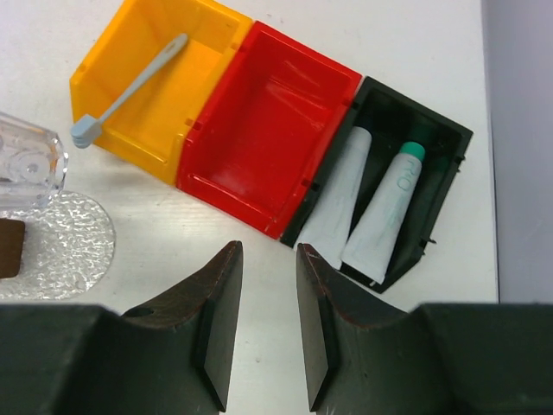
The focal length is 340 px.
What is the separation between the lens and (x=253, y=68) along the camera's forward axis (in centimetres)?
35.5

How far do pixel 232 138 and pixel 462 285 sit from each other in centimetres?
31.4

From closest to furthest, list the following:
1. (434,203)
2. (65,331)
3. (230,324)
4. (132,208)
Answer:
(65,331), (230,324), (434,203), (132,208)

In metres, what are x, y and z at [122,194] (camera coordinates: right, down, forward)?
(-0.171, -0.013, 0.380)

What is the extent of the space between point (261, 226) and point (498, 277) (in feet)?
0.954

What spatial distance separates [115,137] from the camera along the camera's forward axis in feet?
1.132

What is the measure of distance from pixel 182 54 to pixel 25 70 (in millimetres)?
183

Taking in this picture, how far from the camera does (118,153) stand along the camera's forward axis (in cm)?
35.7

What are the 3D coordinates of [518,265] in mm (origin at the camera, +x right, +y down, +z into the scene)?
(288, 71, 397)

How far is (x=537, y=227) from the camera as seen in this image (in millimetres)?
377

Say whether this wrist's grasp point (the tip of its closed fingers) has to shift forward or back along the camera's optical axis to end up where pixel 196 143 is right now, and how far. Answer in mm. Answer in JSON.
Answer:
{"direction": "forward", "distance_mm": 171}

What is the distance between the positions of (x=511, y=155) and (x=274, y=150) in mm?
294

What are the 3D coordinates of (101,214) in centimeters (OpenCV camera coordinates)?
(-19.2, 1.0, 37.6)

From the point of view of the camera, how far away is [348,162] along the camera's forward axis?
1.150ft

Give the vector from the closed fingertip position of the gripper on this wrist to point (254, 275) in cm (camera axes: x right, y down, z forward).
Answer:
(-1.9, 5.8, 22.8)

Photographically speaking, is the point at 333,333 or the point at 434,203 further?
the point at 434,203

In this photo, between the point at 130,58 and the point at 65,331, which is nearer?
the point at 65,331

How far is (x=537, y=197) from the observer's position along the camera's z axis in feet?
1.241

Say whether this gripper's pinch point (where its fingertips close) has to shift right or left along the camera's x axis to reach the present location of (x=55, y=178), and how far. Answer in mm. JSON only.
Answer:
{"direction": "left", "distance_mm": 167}

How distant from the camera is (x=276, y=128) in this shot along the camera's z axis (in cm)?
39.7

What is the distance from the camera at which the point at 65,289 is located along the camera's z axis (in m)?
0.363

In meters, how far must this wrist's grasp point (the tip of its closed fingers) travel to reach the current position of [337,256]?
0.197

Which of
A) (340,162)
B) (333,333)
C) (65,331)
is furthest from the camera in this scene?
(340,162)

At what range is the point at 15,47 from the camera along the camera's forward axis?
1.297 ft

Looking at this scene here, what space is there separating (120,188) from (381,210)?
0.286 m

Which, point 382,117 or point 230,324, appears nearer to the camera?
point 230,324

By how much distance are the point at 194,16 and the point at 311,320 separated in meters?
0.368
